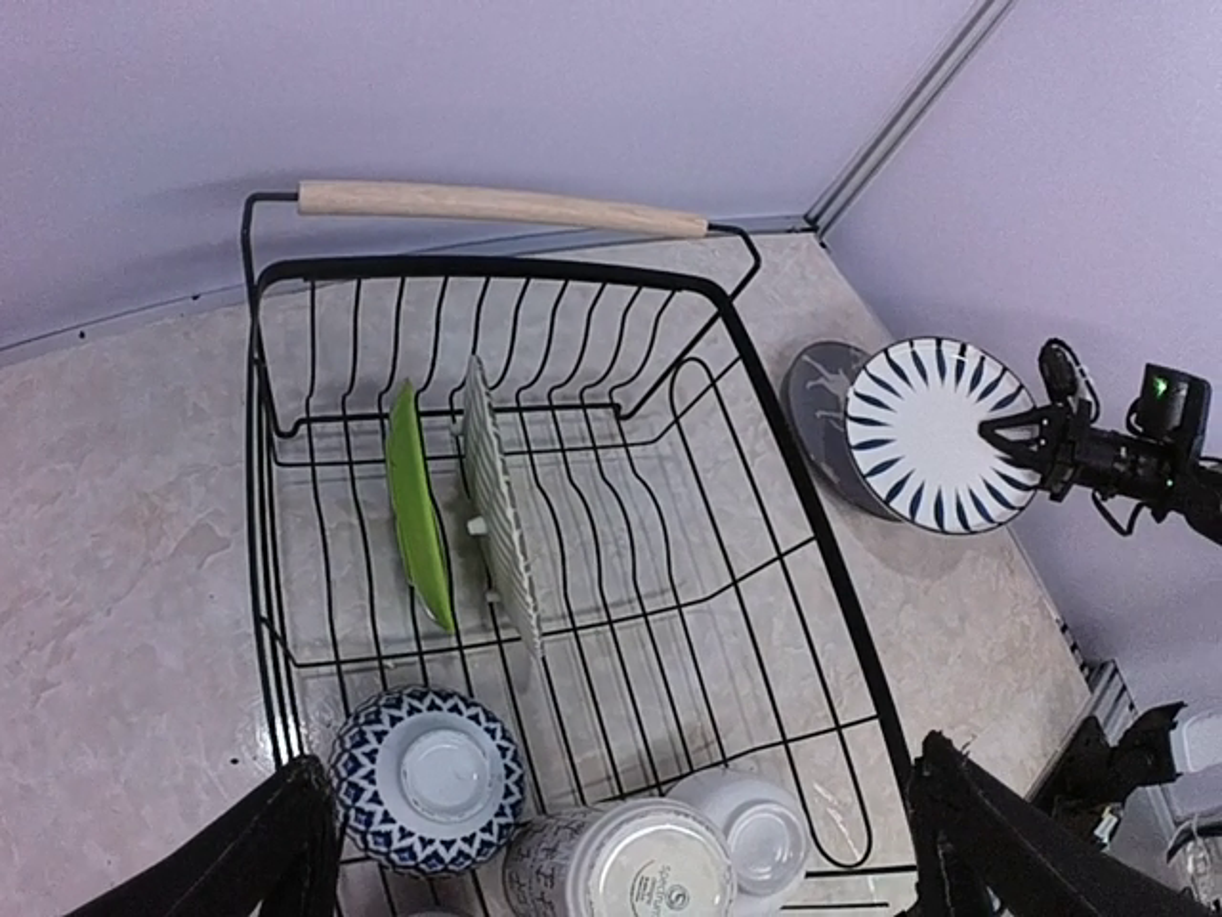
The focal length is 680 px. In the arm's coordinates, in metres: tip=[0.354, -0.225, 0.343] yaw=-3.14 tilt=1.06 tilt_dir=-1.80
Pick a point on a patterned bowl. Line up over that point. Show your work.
Patterned bowl: at (430, 774)
Where the gripper would land: (426, 819)
Gap right in the picture ≈ 0.000 m
Gap up in the picture ≈ 0.024 m
Picture right, in the arm's axes = (cos(yaw), sin(yaw)) = (cos(-3.14), sin(-3.14)) = (-1.000, -0.002)
Picture up, in the arm's axes = (-sin(yaw), cos(yaw)) = (0.002, -1.000)
Move = gap right × picture right + gap up × picture up = 0.000 × (-1.000, -0.002) + 0.024 × (0.002, -1.000) = (0.000, -0.024) m
Target = tip + move = (0.354, -0.225) + (0.000, -0.024) = (0.354, -0.249) m
Distance to move = √(0.000² + (-0.024)²) = 0.024 m
Lined up before moving (within 0.02 m)? 0.024 ≥ 0.02, so no
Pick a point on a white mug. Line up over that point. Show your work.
White mug: at (621, 870)
Where the gripper would land: (426, 819)
Gap right in the picture ≈ 0.077 m
Gap up in the picture ≈ -0.021 m
Picture right, in the arm's axes = (cos(yaw), sin(yaw)) = (cos(-3.14), sin(-3.14)) = (-1.000, -0.002)
Picture up, in the arm's axes = (-sin(yaw), cos(yaw)) = (0.002, -1.000)
Move = gap right × picture right + gap up × picture up = 0.077 × (-1.000, -0.002) + (-0.021) × (0.002, -1.000) = (-0.077, 0.021) m
Target = tip + move = (0.354, -0.225) + (-0.077, 0.021) = (0.277, -0.204) m
Distance to move = √((-0.077)² + 0.021²) = 0.080 m
Lined up before moving (within 0.02 m)? 0.080 ≥ 0.02, so no
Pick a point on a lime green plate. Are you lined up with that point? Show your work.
Lime green plate: at (417, 501)
Where the gripper would land: (426, 819)
Gap right in the picture ≈ -0.024 m
Gap up in the picture ≈ 0.147 m
Picture right, in the arm's axes = (cos(yaw), sin(yaw)) = (cos(-3.14), sin(-3.14)) = (-1.000, -0.002)
Picture up, in the arm's axes = (-sin(yaw), cos(yaw)) = (0.002, -1.000)
Move = gap right × picture right + gap up × picture up = -0.024 × (-1.000, -0.002) + 0.147 × (0.002, -1.000) = (0.024, -0.147) m
Target = tip + move = (0.354, -0.225) + (0.024, -0.147) = (0.378, -0.372) m
Distance to move = √(0.024² + (-0.147)²) = 0.149 m
Lined up (within 0.02 m)? 0.149 ≥ 0.02, so no
